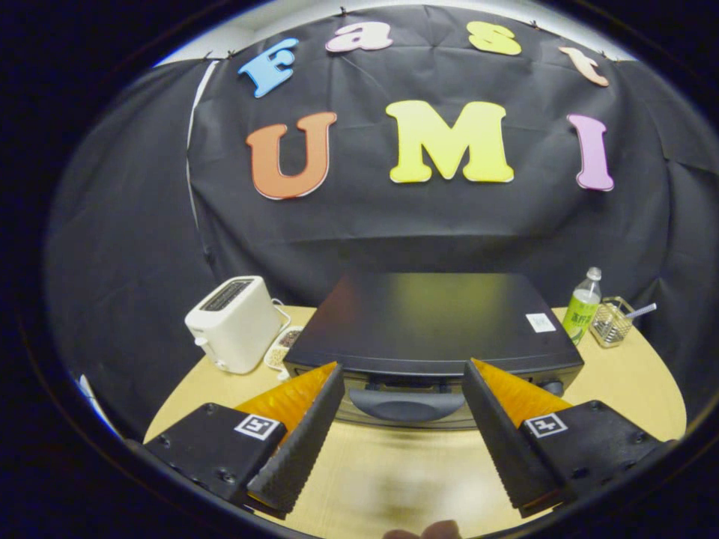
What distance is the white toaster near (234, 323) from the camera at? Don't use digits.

sixteen inches

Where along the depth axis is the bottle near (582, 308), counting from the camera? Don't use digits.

eleven inches

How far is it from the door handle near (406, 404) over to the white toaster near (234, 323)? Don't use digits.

fourteen inches

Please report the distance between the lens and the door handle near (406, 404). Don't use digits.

seven inches

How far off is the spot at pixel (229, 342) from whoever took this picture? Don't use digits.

fifteen inches

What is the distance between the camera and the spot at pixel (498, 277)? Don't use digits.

thirteen inches

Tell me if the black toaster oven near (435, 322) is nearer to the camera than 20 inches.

yes

